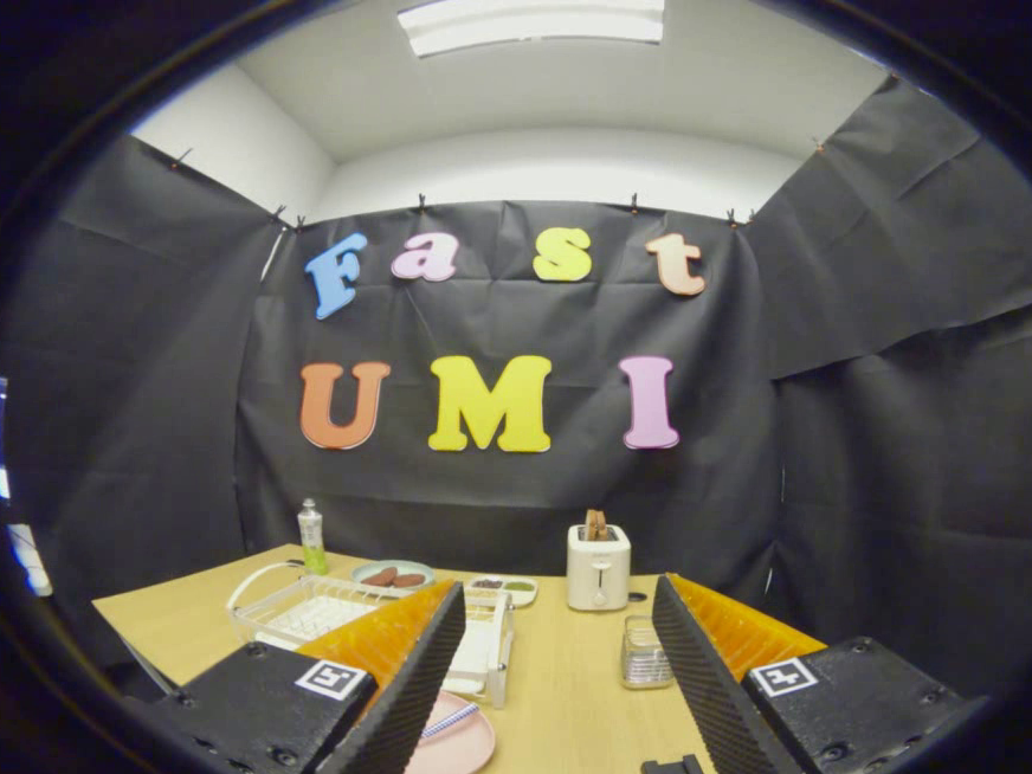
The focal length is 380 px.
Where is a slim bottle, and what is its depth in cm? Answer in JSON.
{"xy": [311, 539], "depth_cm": 70.9}
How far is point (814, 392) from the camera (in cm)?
88.9
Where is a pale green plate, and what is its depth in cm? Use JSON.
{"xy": [393, 575], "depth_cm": 77.9}
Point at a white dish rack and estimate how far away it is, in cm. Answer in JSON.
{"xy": [491, 645], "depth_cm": 37.6}
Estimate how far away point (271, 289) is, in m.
0.981
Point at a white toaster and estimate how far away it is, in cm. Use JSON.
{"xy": [598, 568], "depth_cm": 68.0}
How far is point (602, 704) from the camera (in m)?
0.354
